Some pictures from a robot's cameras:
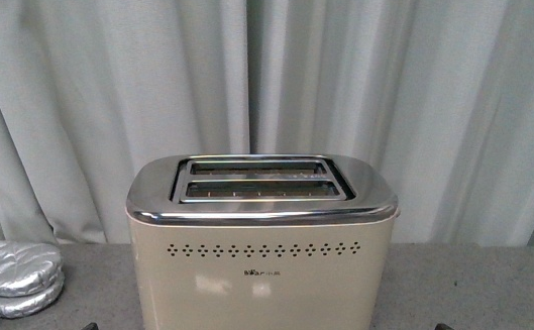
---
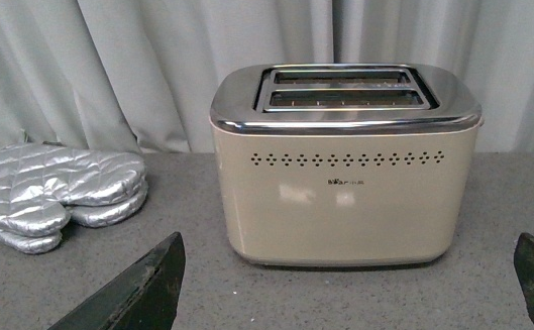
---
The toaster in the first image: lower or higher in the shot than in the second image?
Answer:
Lower.
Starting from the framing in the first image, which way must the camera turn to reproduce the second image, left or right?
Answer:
Left.
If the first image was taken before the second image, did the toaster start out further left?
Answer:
Yes.
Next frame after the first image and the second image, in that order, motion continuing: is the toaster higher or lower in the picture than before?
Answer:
Higher.
